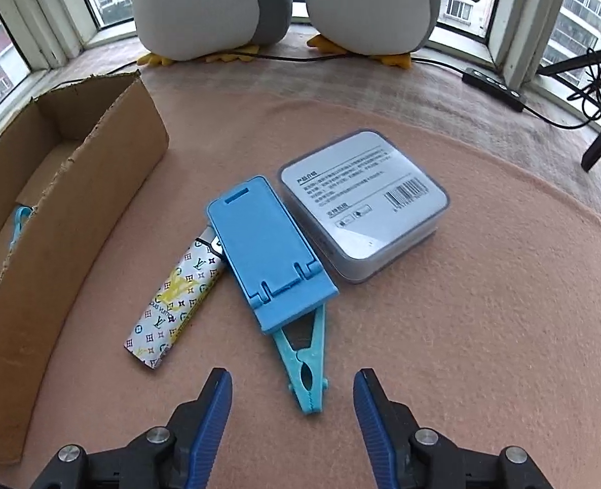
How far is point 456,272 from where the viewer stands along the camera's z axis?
0.155 metres

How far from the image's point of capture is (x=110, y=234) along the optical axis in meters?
0.178

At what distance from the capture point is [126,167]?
171 millimetres

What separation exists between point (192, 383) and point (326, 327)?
7.0cm

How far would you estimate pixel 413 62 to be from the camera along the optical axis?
27.4 cm

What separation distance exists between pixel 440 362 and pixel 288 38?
0.354 m

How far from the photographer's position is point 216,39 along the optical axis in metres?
0.261

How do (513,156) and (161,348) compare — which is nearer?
(161,348)

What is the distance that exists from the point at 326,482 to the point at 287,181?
0.145 metres

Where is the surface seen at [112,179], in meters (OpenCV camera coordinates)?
(-0.111, -0.043, 0.162)

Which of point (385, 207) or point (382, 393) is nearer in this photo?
point (382, 393)

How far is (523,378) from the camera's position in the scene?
12.3cm

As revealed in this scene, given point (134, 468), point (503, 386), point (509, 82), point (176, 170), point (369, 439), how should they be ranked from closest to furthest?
point (134, 468) → point (369, 439) → point (503, 386) → point (176, 170) → point (509, 82)

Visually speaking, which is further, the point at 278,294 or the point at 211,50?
the point at 211,50

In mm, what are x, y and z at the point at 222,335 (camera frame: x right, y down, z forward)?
(-38, 43, 144)

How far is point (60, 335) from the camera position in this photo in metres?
0.146

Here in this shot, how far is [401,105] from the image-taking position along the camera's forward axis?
230mm

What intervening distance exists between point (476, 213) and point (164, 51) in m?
0.336

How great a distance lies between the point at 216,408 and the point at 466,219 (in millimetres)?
168

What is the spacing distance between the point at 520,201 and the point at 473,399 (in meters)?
0.140

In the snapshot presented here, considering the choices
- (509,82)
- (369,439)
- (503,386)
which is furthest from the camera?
(509,82)

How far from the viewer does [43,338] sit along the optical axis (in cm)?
12.8

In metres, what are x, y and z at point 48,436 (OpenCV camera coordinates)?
(-0.153, 0.107, 0.114)
